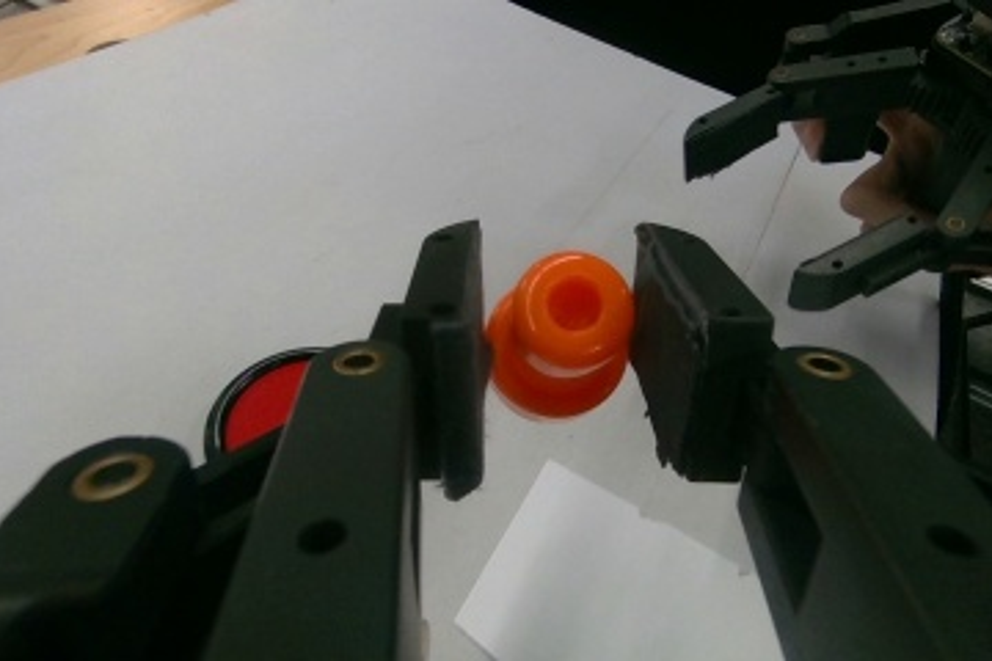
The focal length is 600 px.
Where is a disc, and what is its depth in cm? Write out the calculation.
Pixel: (263, 406)
Endpoints: (208, 452), (313, 347)
Apparent size = √((313 − 208)² + (452 − 347)²) = 148 px
True size ≈ 5.1 cm
Distance from the camera = focal length × true size / apparent size = 600 × 5.1 / 148 = 20.7 cm
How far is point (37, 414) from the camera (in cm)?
20.6
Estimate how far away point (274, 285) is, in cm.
26.2
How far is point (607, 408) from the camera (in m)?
0.253
